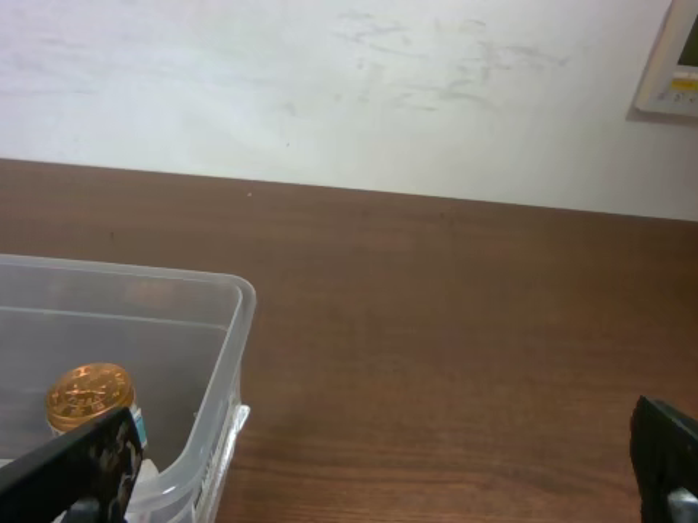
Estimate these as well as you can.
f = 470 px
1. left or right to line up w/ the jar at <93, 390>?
Should be left.
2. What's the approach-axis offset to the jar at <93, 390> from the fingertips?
Estimated 11.6 cm.
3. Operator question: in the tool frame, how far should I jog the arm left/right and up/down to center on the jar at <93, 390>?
Move 13.8 cm left and 8.8 cm down.
